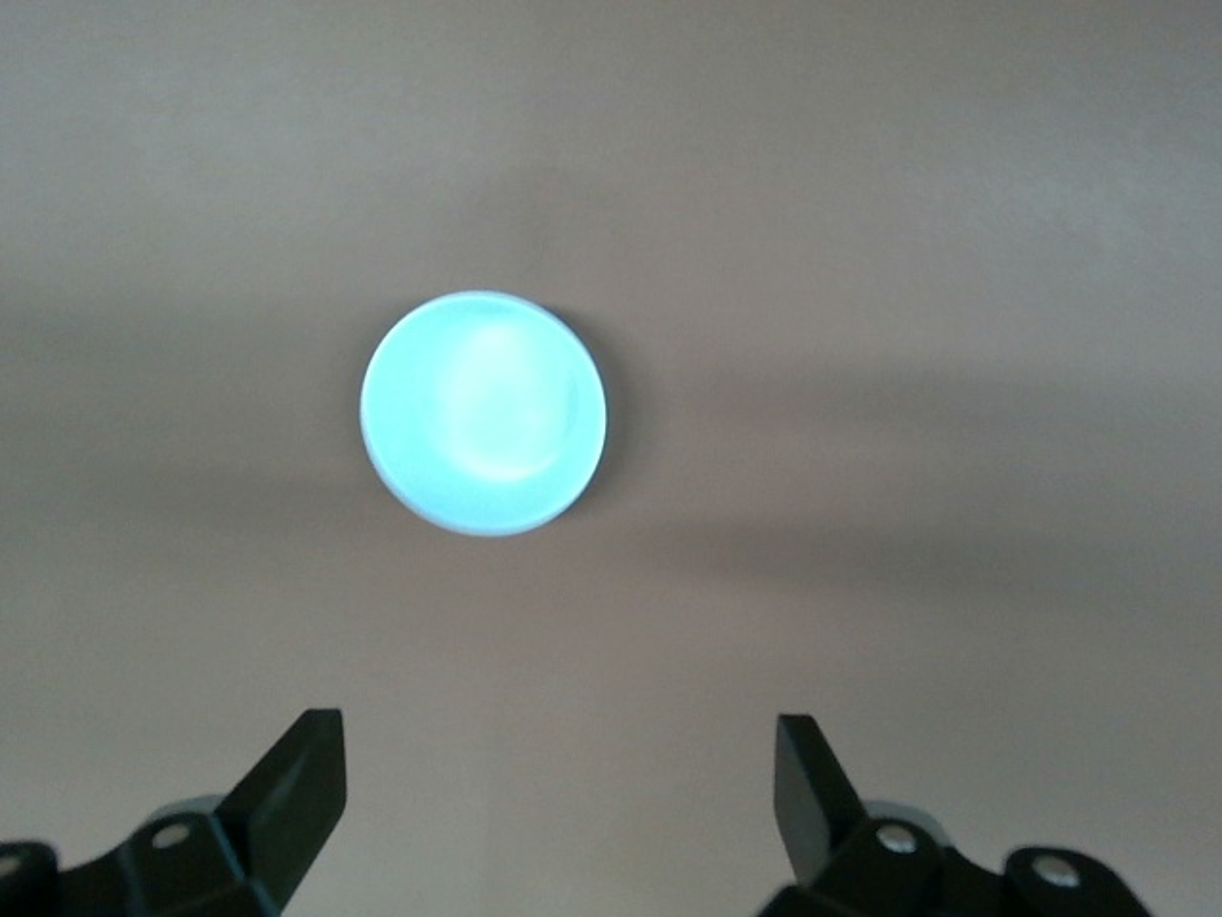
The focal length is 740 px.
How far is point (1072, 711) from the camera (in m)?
0.443
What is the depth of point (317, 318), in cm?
39.2
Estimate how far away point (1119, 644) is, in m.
0.429
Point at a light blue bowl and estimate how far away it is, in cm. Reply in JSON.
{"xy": [482, 392], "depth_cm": 39.3}
